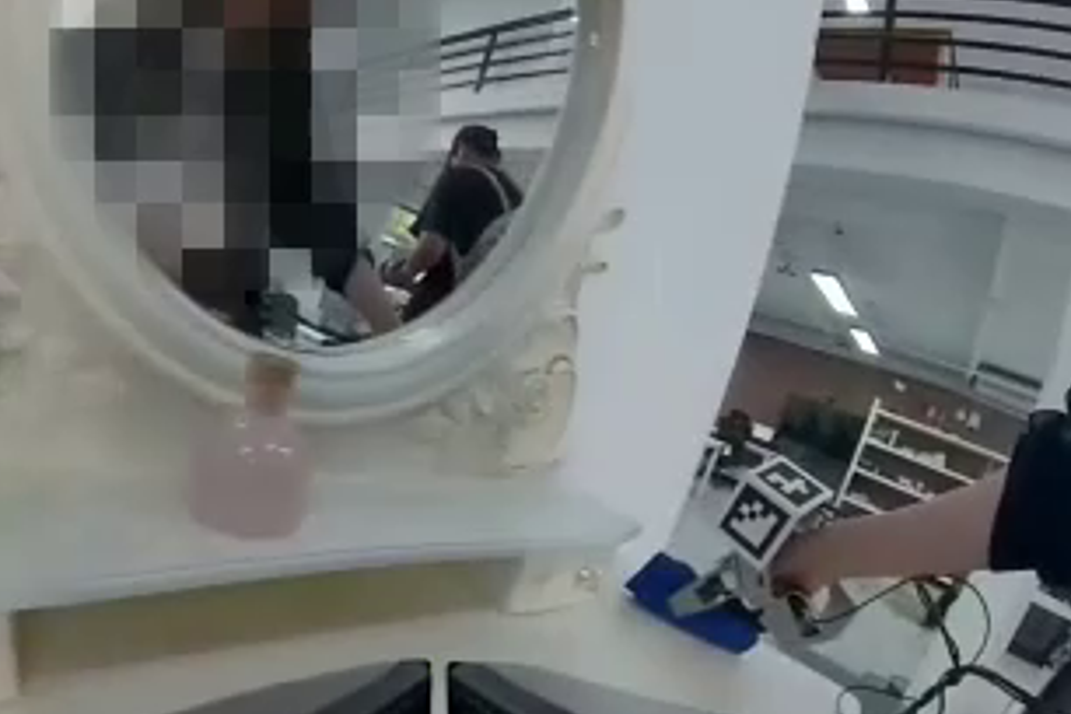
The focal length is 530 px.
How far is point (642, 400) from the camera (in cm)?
74.3
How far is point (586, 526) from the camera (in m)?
0.499
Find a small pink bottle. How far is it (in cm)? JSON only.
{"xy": [257, 460], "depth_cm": 30.2}
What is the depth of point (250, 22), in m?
0.291
